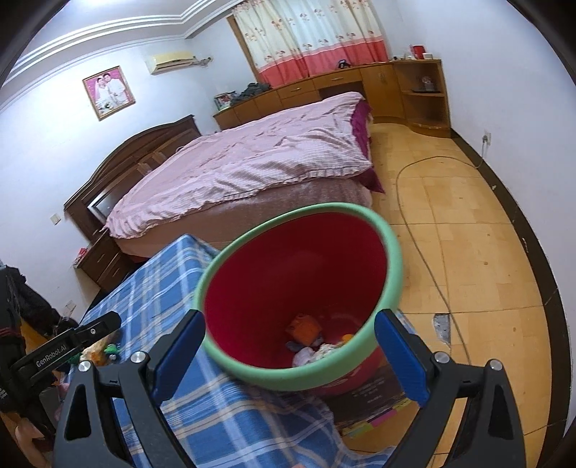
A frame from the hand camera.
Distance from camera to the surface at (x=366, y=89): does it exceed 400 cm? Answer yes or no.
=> no
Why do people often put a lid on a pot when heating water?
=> A lid keeps the heat in, so the water boils faster.
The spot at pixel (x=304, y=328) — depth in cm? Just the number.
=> 40.2
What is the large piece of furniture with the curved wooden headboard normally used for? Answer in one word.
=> Sleeping
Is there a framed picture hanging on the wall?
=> Yes, a framed picture is hanging on the wall.
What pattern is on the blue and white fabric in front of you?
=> The blue and white fabric has a checked pattern.
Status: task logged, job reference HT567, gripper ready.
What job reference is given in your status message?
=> The job reference is HT567.
